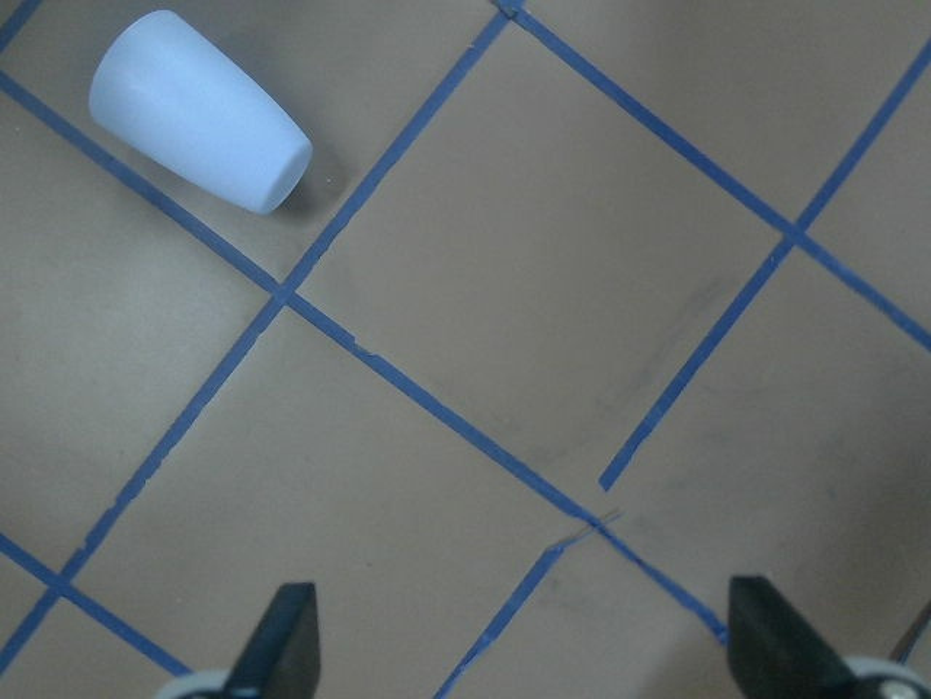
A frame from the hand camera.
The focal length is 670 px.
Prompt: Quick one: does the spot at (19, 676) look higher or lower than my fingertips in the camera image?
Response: lower

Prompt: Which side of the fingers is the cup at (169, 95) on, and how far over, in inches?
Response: left: 7.0 inches

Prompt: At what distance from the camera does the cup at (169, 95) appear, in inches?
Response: 14.5 inches

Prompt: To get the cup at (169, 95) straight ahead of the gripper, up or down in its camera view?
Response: up

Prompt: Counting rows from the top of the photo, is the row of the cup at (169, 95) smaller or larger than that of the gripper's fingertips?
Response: smaller

